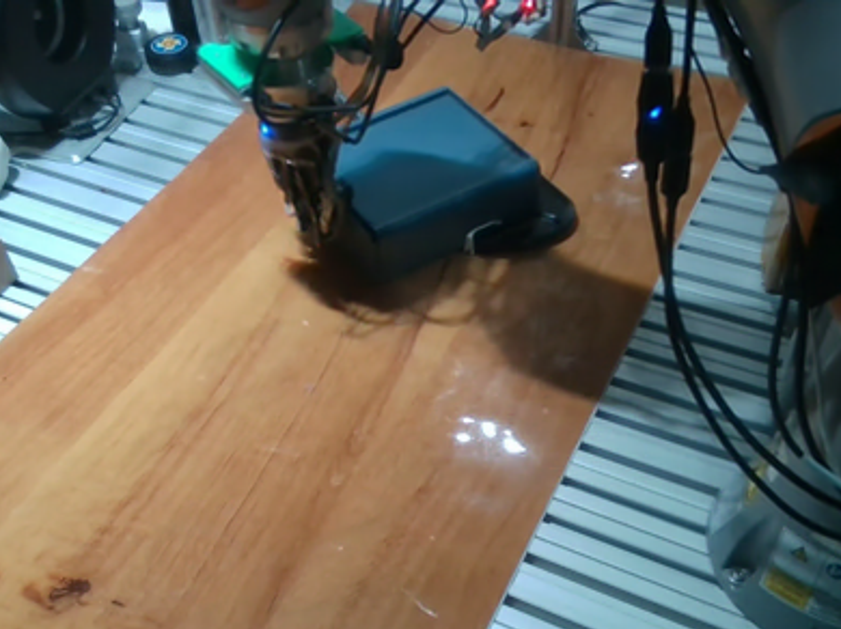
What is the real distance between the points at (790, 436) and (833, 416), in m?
0.034
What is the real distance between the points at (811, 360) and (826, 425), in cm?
5.5
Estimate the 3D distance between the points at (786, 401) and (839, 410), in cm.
4.5
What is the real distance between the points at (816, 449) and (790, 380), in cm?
6.5
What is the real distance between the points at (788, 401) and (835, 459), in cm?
6.0
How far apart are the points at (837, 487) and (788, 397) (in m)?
0.078
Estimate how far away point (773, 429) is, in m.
0.728
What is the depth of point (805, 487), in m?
0.698
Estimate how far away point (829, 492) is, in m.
0.681
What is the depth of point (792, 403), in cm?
71.2
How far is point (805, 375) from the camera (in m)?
0.713
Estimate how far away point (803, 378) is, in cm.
71.4
